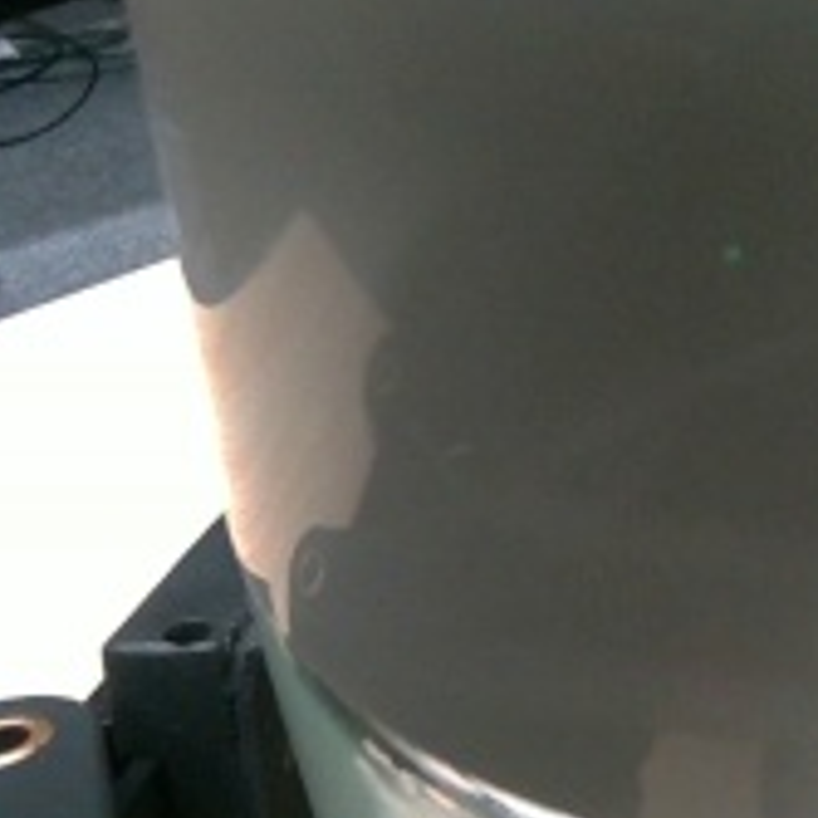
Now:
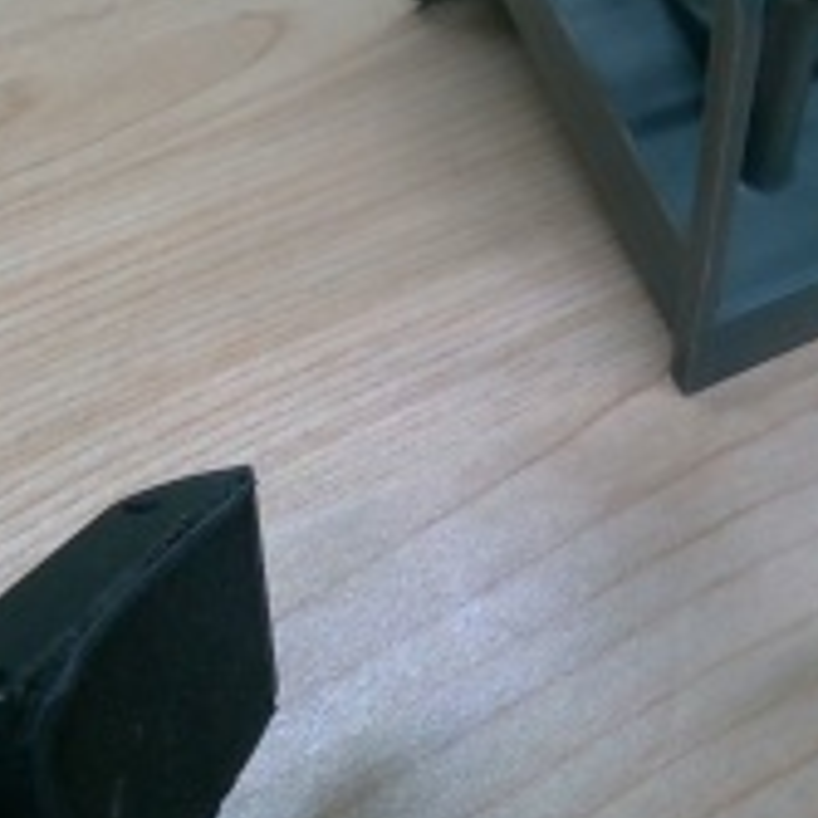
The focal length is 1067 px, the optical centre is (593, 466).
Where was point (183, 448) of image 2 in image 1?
out of view
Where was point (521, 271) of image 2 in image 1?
out of view
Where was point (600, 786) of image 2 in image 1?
out of view
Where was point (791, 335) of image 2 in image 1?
out of view
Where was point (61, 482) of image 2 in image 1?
out of view
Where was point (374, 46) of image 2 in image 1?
out of view
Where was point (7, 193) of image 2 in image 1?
out of view
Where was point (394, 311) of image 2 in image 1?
out of view
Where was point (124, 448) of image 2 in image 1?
out of view
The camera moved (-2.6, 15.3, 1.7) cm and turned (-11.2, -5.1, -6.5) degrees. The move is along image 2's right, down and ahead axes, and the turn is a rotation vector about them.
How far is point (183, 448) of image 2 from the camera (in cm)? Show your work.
Same point in image 1: out of view, so can't triangulate
Depth by eye ≈ 13.4 cm
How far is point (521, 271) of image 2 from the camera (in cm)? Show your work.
Same point in image 1: out of view, so can't triangulate
Depth by eye ≈ 15.2 cm
